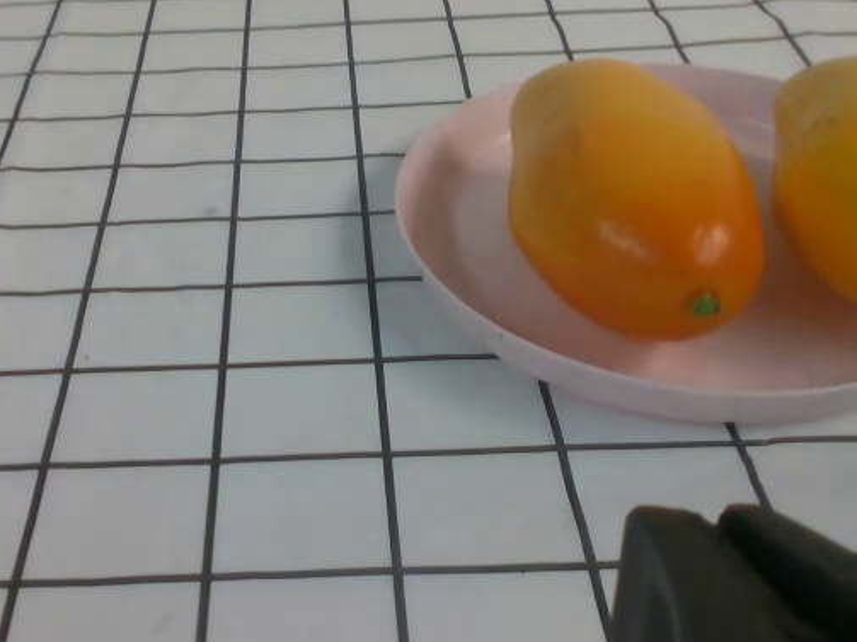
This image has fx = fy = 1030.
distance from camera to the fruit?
Depth: 28.3 cm.
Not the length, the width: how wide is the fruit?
Around 7.0 cm across.
